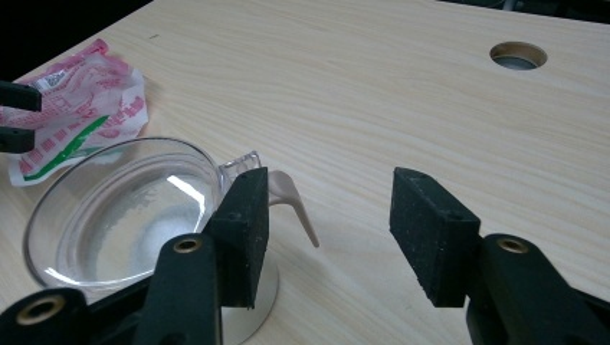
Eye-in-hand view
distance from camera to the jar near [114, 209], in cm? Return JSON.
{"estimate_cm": 15.1}
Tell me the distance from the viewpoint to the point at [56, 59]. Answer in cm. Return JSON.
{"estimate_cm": 44.4}
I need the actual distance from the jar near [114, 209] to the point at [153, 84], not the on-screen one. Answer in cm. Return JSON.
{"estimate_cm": 26.4}
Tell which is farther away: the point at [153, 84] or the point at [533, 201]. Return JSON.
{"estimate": "point at [153, 84]"}
